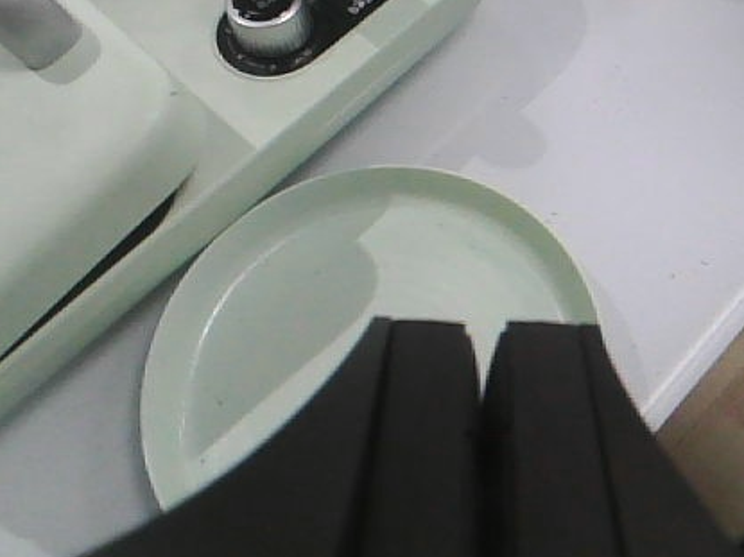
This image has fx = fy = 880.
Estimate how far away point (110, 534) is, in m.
0.34
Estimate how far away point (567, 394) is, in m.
0.10
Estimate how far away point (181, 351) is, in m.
0.36
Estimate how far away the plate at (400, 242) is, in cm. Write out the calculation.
Actual span ≈ 17.2 cm
Edges: (143, 382), (537, 218)
Apparent span = sqrt((537 - 143)^2 + (382 - 218)^2) = 427 px
Depth = focal length * actual span / apparent span = 880 * 17.2 / 427 = 35.4 cm
